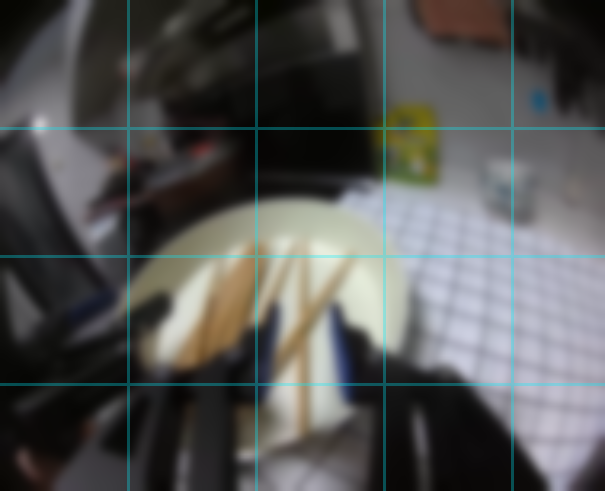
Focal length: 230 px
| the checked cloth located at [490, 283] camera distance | 22 cm |
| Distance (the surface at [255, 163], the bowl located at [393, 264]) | 57 cm |
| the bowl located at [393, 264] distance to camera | 19 cm |
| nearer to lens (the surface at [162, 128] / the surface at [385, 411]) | the surface at [385, 411] |
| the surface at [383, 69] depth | 35 cm |
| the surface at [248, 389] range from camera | 7 cm |
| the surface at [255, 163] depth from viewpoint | 63 cm |
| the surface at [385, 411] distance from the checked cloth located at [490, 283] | 27 cm |
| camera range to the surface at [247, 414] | 16 cm |
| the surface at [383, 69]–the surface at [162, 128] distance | 94 cm |
